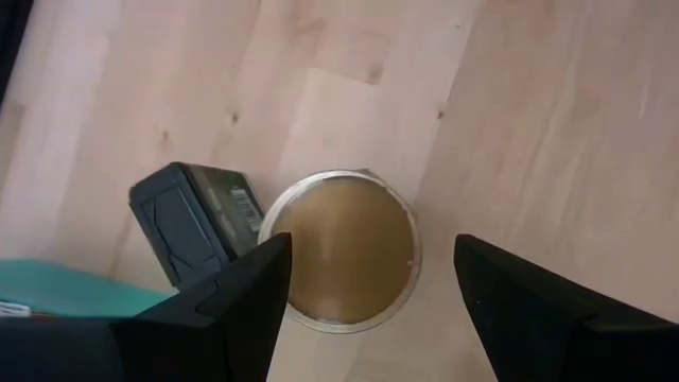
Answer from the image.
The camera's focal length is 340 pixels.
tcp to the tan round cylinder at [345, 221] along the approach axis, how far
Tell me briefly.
1.3 centimetres.
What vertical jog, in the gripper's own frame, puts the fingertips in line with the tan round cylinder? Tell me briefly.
About 0.5 centimetres up.
